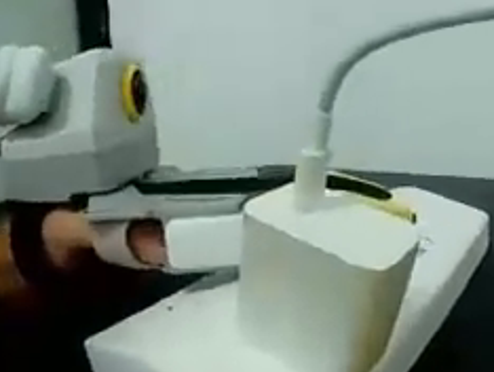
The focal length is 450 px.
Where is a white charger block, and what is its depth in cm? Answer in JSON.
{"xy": [328, 265], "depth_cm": 11.0}
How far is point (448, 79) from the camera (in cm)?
42.0
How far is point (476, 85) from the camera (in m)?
0.403
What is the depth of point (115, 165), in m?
0.187
